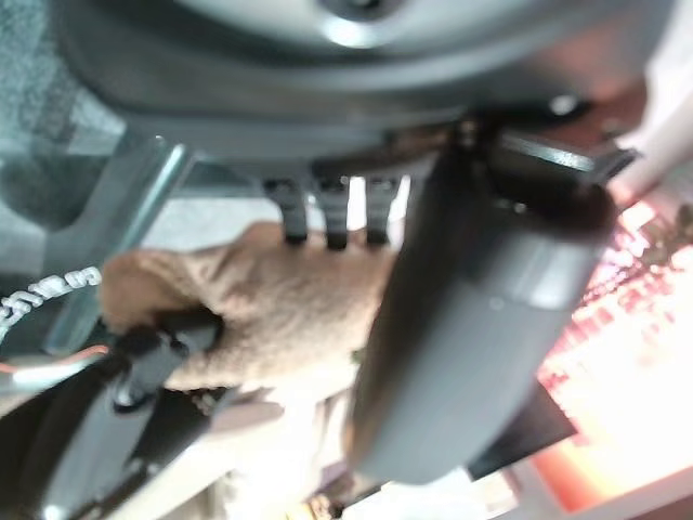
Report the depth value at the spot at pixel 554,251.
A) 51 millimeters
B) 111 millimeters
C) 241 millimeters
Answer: A)
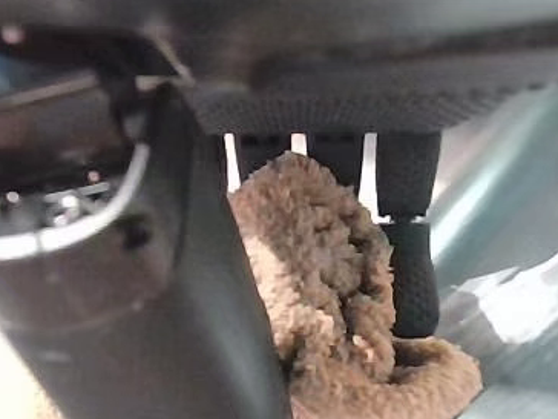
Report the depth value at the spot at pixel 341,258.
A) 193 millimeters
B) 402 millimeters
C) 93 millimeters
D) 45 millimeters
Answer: C)
